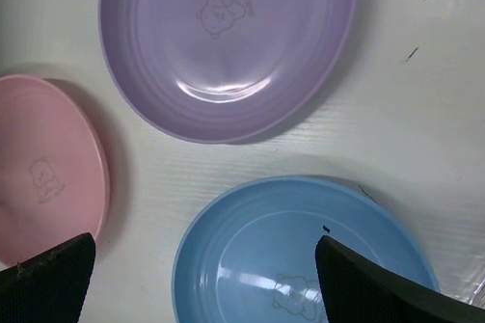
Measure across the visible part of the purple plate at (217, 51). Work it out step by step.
Actual size ~ 18.5 cm
Edge pixels: (105, 53), (338, 53)
Apparent size = 338 - 105 = 233 px
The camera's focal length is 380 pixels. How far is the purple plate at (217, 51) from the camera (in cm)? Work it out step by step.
Distance from the camera = focal length * actual size / apparent size = 380 * 18.5 / 233 = 30.2 cm
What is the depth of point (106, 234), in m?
0.368
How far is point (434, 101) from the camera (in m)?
0.244
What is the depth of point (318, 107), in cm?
27.3
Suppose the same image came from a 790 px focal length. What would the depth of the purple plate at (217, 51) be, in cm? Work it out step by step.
Distance from the camera = focal length * actual size / apparent size = 790 * 18.5 / 233 = 62.7 cm
